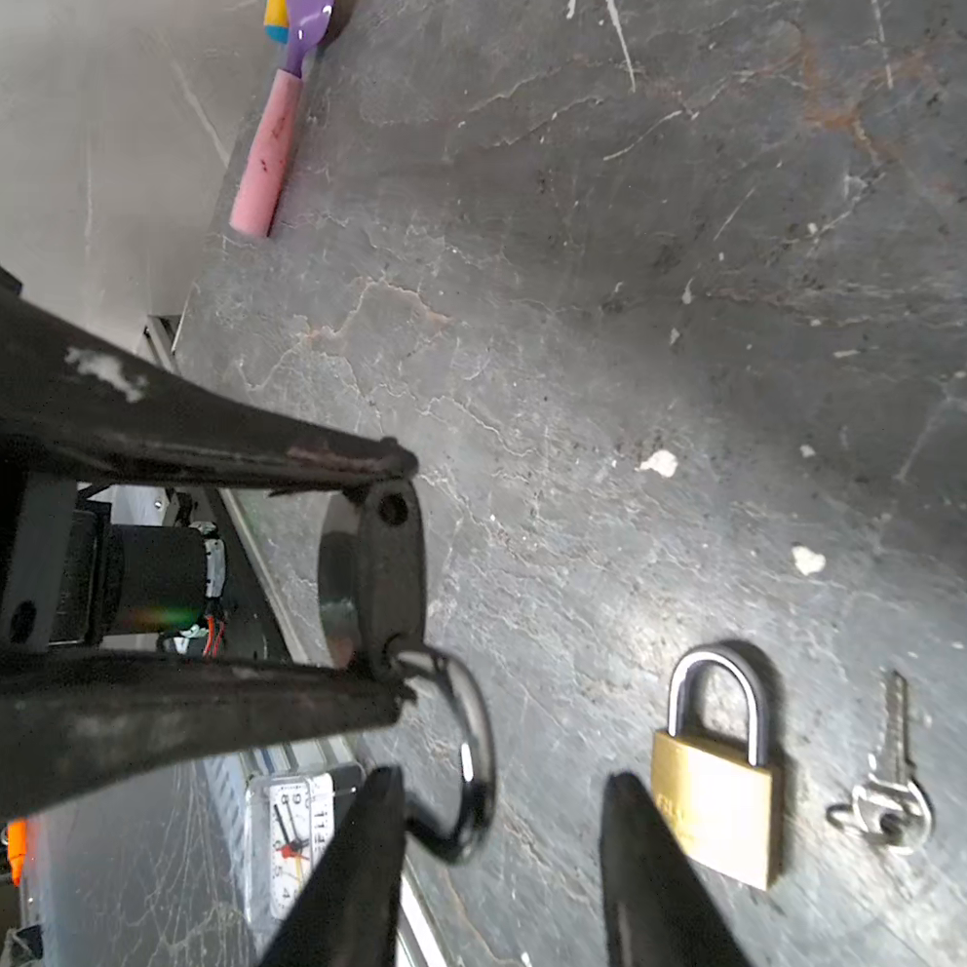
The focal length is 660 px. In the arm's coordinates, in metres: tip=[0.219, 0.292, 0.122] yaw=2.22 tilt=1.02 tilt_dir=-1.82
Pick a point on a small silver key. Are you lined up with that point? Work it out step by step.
Small silver key: pixel (891, 812)
Spot straight below the gripper: (495, 799)
Offset right in the image ≈ 0.019 m
Offset up in the image ≈ -0.018 m
Image right, in the arm's axes = (cos(yaw), sin(yaw)) = (cos(2.22), sin(2.22)) = (-0.605, 0.797)
Image up, in the arm's axes = (-sin(yaw), cos(yaw)) = (-0.797, -0.605)
Move = offset right * image right + offset up * image up = 0.019 * (-0.605, 0.797) + (-0.018) * (-0.797, -0.605) = (0.003, 0.026) m
Goal = tip + move = (0.219, 0.292) + (0.003, 0.026) = (0.222, 0.318) m
Distance to move = sqrt(0.003^2 + 0.026^2) = 0.026 m
Lined up (within 0.02 m)? 0.026 >= 0.02, so no
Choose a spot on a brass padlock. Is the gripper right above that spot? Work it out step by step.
Brass padlock: pixel (715, 792)
Spot straight below the gripper: (495, 799)
Offset right in the image ≈ -0.020 m (measured parallel to the ground, though from here the point appears right of the landing spot)
Offset up in the image ≈ -0.018 m
Image right, in the arm's axes = (cos(yaw), sin(yaw)) = (cos(2.22), sin(2.22)) = (-0.605, 0.797)
Image up, in the arm's axes = (-sin(yaw), cos(yaw)) = (-0.797, -0.605)
Move = offset right * image right + offset up * image up = -0.020 * (-0.605, 0.797) + (-0.018) * (-0.797, -0.605) = (0.026, -0.005) m
Goal = tip + move = (0.219, 0.292) + (0.026, -0.005) = (0.245, 0.287) m
Distance to move = sqrt(0.026^2 + (-0.005)^2) = 0.026 m
Lined up (within 0.02 m)? 0.026 >= 0.02, so no
